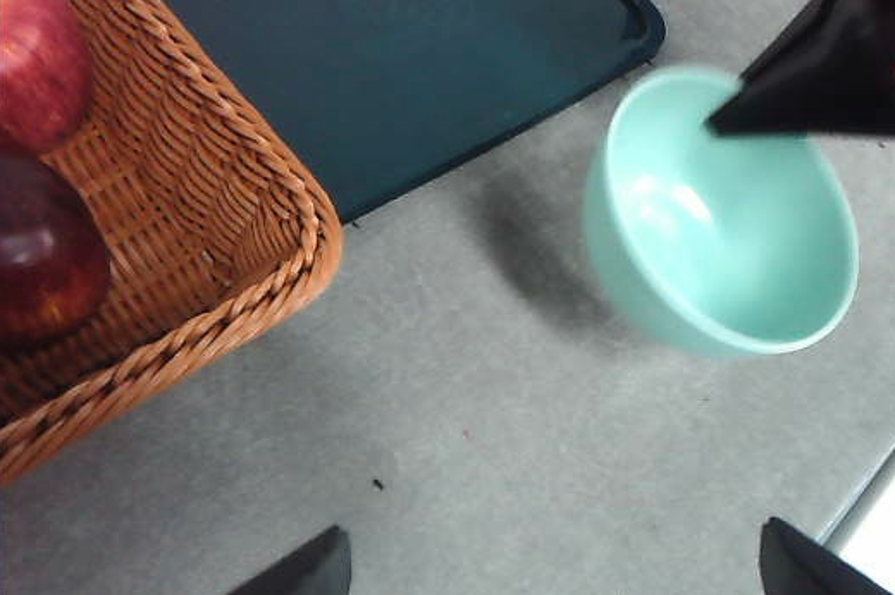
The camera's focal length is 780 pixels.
How far is it, along the gripper's heading, from the fingertips to the red apple located at (50,248)?
14.2 centimeters.
What is the separation between the fingertips and the wicker basket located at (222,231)?
24.6 centimeters.
I need to center on the red apple located at (50,248). Shift left or right?
Left.
how about the red apple located at (50,248), up or down from the gripper axis in the gripper cam?
Up.
